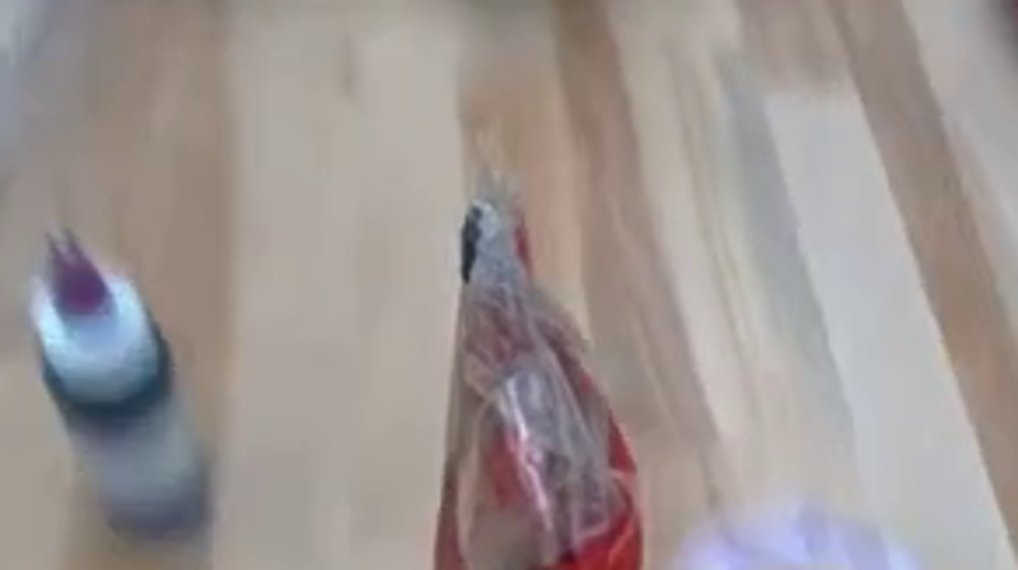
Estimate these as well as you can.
Question: If the gripper fingers can only open to 2 centimeters, is the small bottle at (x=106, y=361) too wide to fit between them?
Answer: Yes

Question: Seen from the camera, does the small bottle have to move closer or farther to get over to the red snack bag at (x=543, y=501)?
Answer: Closer

Question: Which way, left or right, should the small bottle be dragged across the image to reach the red snack bag at (x=543, y=501)?
Answer: Right

Question: Up or down in the image: which way must the red snack bag at (x=543, y=501) move to reach the small bottle?
Answer: Up

